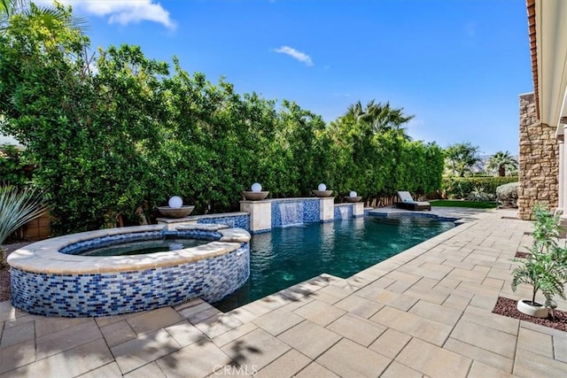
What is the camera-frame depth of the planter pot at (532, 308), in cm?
337.3
